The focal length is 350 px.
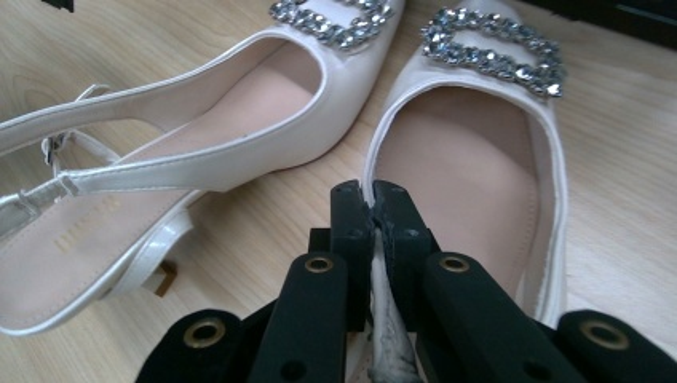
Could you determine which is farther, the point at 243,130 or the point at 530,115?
the point at 243,130

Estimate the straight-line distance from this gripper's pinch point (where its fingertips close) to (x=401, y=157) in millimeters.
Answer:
64

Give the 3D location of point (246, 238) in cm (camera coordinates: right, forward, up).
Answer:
(-4.9, 18.8, -2.6)

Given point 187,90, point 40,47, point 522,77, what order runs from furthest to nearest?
point 40,47 → point 187,90 → point 522,77

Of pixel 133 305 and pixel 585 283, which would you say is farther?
pixel 133 305

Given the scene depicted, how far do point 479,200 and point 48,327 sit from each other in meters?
0.176

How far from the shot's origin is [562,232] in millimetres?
114

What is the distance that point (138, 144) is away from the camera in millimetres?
233

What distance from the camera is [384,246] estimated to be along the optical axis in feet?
0.286

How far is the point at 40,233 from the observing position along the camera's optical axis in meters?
0.143

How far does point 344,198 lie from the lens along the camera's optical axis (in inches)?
3.87

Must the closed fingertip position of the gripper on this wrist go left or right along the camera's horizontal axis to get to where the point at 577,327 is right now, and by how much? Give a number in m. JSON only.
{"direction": "right", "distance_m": 0.030}

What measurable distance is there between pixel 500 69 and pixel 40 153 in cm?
31.1

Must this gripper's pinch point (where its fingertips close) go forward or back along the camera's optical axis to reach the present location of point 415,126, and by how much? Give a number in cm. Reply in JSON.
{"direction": "forward", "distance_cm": 5.8}

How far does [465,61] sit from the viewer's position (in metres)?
0.129

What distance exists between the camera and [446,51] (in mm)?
131

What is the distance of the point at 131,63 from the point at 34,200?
18.9 cm

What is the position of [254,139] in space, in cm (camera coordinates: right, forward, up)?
(-3.4, 14.2, 2.1)

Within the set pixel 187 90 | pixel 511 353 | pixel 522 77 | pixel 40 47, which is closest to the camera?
pixel 511 353

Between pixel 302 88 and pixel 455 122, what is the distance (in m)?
0.085

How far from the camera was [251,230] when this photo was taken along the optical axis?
18.8cm

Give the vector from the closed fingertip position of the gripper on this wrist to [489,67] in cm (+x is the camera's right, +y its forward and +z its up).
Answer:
(4.7, 1.4, 5.2)

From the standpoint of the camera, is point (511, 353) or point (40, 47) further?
point (40, 47)

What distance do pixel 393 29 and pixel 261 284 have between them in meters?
0.148

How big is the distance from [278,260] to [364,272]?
0.351ft

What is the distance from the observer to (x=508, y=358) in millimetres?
48

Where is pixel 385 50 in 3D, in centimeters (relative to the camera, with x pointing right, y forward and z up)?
(2.4, 17.6, 7.2)
